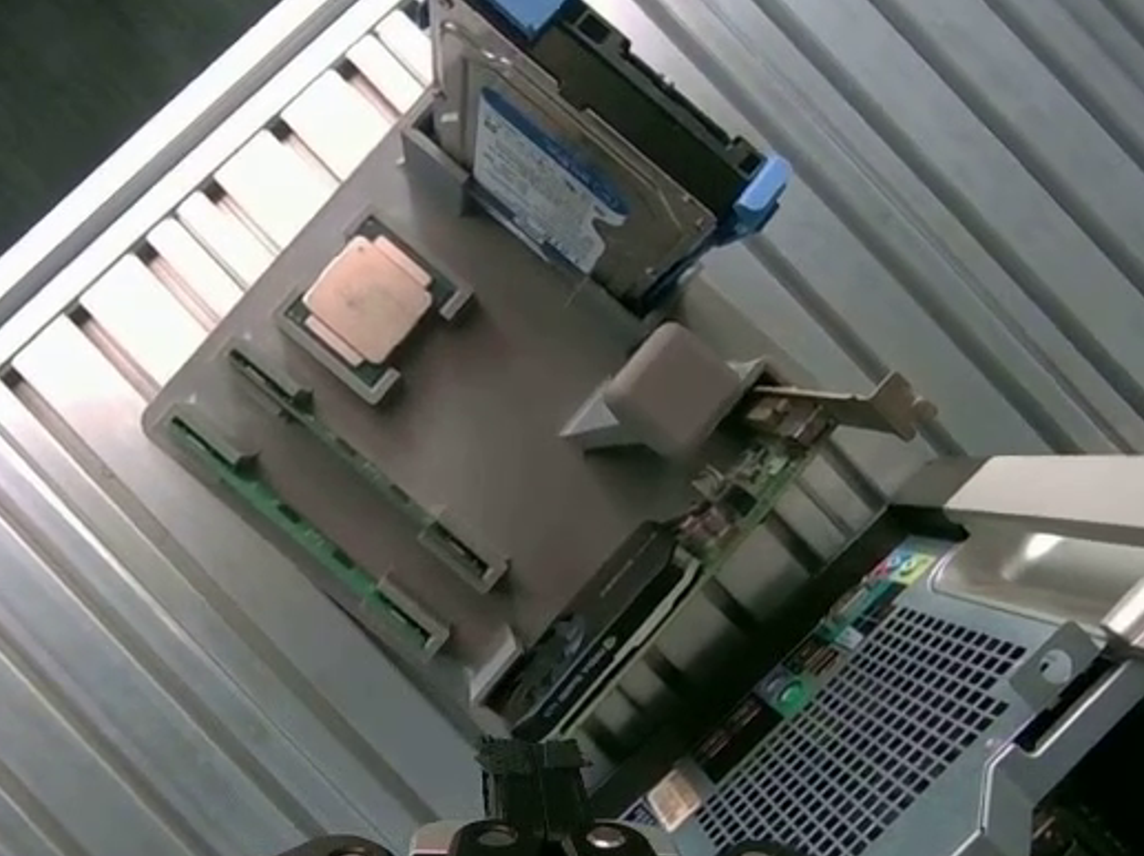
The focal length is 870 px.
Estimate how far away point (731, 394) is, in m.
0.238
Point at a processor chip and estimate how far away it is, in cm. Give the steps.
Pixel: (368, 299)
Endpoints: (327, 346), (407, 257)
Size in pixels = √((407 − 327)² + (346 − 257)²) = 120 px
Physical size ≈ 4.9 cm
Depth = focal length × physical size ÷ size in pixels = 870 × 4.9 ÷ 120 = 35.5 cm
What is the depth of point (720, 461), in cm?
36.5
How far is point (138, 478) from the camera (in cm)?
37.7
